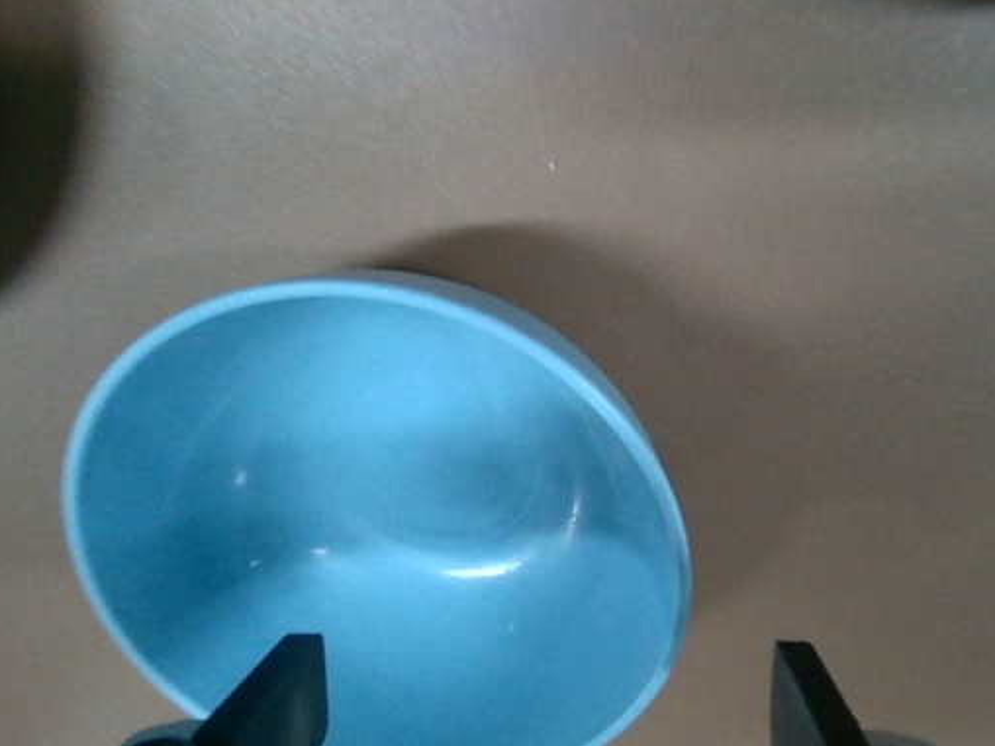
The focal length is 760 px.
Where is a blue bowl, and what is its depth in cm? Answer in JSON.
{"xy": [357, 523], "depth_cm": 21.0}
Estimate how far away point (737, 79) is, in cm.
16.6
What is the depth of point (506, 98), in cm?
17.1
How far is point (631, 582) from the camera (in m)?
0.186
